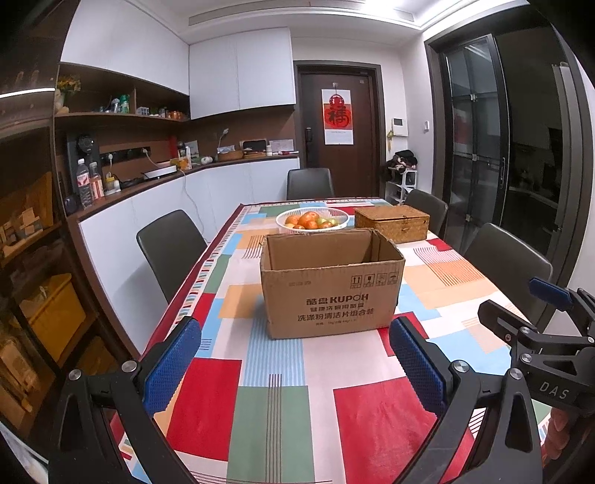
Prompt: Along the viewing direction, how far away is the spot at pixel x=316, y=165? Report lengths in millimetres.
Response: 2451mm

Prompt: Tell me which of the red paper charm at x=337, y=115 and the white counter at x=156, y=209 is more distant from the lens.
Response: The red paper charm

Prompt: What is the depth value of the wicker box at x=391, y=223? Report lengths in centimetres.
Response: 69.2cm

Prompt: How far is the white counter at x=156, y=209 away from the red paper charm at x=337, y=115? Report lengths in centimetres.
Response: 208.5cm

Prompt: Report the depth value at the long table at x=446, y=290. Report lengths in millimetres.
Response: 477mm

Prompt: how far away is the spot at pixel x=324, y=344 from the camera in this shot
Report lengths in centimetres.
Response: 38.5cm

